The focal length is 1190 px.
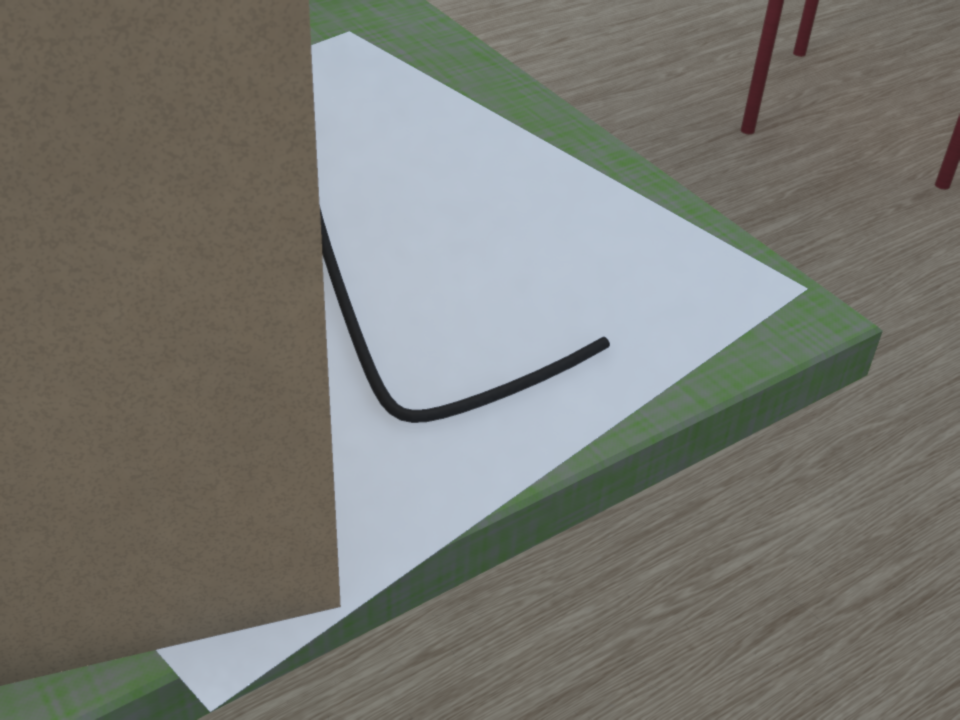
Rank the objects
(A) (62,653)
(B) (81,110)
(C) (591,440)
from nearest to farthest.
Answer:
1. (B) (81,110)
2. (A) (62,653)
3. (C) (591,440)

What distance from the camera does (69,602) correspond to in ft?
1.133

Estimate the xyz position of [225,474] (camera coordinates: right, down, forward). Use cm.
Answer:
(-7.1, 3.2, 33.1)

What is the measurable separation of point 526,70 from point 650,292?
206.7cm

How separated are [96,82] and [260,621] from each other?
193mm

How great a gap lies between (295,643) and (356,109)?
1.089 ft

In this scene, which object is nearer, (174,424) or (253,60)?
(253,60)

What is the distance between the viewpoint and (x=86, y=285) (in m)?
0.278

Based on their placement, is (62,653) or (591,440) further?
(591,440)

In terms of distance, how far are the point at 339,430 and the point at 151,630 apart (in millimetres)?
110

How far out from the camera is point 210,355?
0.302 meters

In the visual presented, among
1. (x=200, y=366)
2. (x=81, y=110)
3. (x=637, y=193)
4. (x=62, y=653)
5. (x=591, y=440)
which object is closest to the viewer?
(x=81, y=110)

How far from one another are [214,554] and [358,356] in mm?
139

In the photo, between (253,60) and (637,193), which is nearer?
(253,60)

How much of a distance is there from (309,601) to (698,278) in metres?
0.239

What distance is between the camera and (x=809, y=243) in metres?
2.078

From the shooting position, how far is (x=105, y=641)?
361 mm

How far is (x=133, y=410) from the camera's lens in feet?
1.005

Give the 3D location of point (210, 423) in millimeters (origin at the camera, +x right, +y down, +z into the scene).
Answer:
(-72, 17, 317)

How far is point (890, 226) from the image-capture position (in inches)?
83.81

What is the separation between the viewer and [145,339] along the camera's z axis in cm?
29.3

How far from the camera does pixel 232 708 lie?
1347 mm

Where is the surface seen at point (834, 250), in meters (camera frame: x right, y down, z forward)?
(0.614, -0.190, 2.066)
